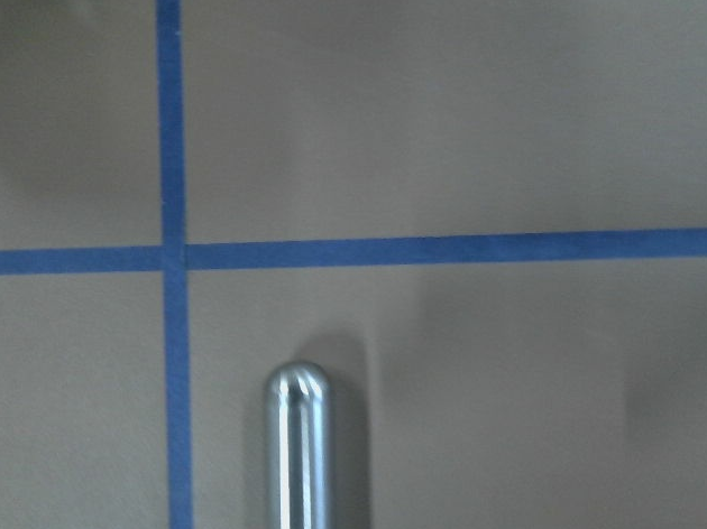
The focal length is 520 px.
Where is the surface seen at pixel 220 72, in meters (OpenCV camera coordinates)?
(-0.049, -0.071, 0.193)

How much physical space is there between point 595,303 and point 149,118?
0.17 m

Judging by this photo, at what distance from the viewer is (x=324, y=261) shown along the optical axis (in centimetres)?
19.0

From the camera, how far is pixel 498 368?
0.602ft

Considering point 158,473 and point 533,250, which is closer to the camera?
point 533,250

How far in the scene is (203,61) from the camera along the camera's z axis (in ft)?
0.64

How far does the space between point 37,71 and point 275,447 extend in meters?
0.17

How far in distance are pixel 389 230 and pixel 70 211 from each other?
0.409ft

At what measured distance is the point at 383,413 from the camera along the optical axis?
7.46 inches

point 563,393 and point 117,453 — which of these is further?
point 117,453

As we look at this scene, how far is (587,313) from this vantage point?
0.587 feet

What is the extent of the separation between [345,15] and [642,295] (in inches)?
5.58

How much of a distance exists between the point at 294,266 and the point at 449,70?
88 mm

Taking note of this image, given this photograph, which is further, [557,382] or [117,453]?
[117,453]

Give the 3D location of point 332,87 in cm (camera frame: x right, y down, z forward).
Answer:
(-0.7, -6.3, 18.8)

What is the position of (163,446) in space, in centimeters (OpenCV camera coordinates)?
(-7.3, 7.0, 20.1)

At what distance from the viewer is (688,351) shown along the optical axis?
175 millimetres

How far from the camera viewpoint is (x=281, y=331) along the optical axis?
19.4 cm

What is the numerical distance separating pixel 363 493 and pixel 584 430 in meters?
0.08

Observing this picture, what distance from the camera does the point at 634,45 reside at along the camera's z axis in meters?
0.17

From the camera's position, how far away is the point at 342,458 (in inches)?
7.56
